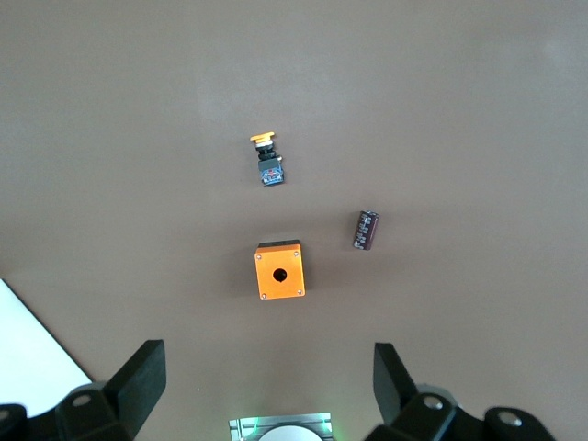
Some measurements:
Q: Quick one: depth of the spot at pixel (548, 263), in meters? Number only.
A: 0.620
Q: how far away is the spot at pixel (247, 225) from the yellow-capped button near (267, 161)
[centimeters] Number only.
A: 11.8
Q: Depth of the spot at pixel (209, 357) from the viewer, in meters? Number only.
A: 0.660
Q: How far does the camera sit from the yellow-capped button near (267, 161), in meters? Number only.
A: 0.559
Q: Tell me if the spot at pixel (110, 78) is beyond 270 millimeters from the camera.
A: yes
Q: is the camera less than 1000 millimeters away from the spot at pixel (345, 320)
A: yes
